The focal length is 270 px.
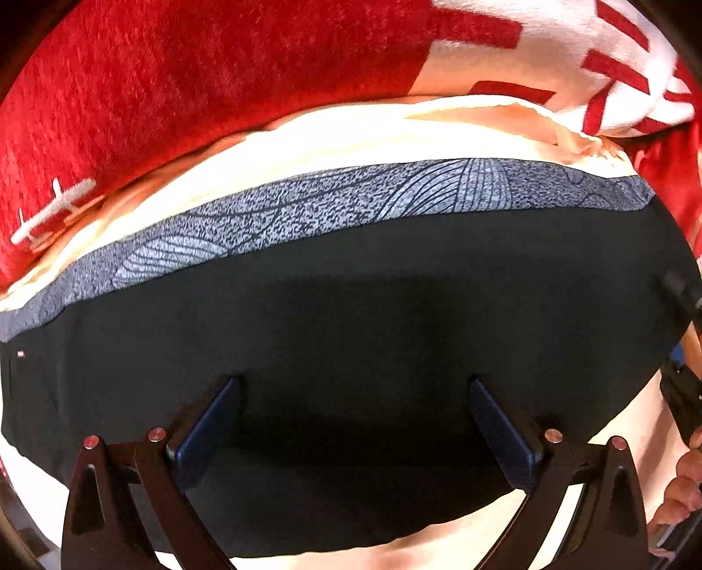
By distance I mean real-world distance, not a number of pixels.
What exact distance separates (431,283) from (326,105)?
0.12m

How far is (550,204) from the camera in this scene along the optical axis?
0.13 meters

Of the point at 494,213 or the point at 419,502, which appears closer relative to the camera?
the point at 419,502

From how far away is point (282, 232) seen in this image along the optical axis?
0.400 feet

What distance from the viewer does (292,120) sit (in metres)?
0.13

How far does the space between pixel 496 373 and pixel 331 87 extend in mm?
167

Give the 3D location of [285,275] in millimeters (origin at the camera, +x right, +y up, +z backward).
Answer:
(-31, 11, -121)

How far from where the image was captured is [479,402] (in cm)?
9.3

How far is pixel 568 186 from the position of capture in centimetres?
13.2

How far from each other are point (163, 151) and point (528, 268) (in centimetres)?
22.2

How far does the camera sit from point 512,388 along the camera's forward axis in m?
0.10

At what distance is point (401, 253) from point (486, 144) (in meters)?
0.10

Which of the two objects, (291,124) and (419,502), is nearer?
(419,502)

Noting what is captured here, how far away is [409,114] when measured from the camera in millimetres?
130

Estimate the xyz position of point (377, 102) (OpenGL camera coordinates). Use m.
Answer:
(0.014, 0.116, -0.129)

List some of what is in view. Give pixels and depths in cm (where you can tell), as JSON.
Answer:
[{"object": "grey patterned garment", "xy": [307, 205], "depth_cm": 11.9}, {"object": "red plush blanket", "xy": [197, 87]}]

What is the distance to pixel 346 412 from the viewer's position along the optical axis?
0.11 meters
